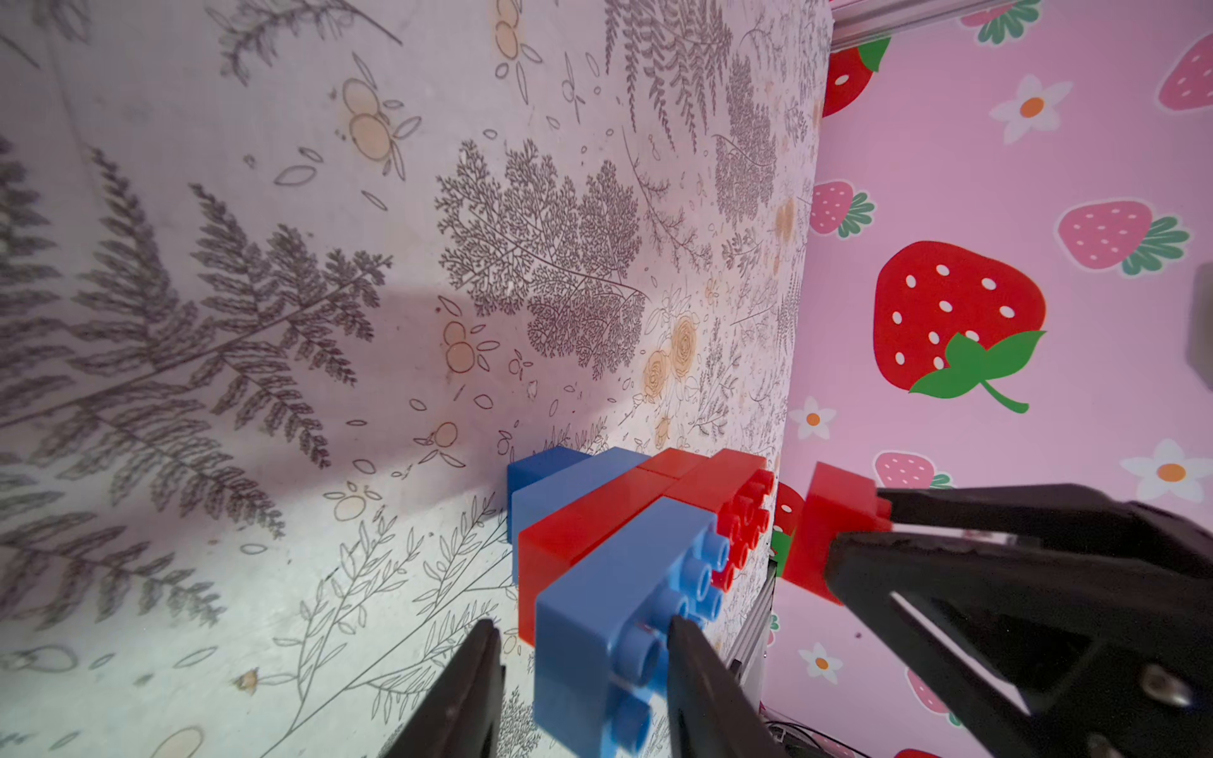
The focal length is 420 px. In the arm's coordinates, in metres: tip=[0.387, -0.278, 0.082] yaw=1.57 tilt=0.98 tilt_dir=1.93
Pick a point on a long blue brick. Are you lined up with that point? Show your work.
Long blue brick: pixel (537, 467)
Where the gripper would land, going straight down: (409, 539)
Error right in the image ≈ 0.046 m
Error up in the image ≈ 0.012 m
Image right, in the arm's axes = (cos(yaw), sin(yaw)) = (cos(1.57), sin(1.57)) = (0.001, 1.000)
Image up, in the arm's axes = (-sin(yaw), cos(yaw)) = (-1.000, 0.001)
Move = error right × image right + error up × image up = 0.046 × (0.001, 1.000) + 0.012 × (-1.000, 0.001) = (-0.012, 0.046) m
Goal = tip + move = (0.387, -0.278) + (-0.012, 0.046) = (0.375, -0.232) m
Length of the move = √((-0.012)² + 0.046²) = 0.048 m
Lined up (within 0.02 m)? 0.048 ≥ 0.02, so no
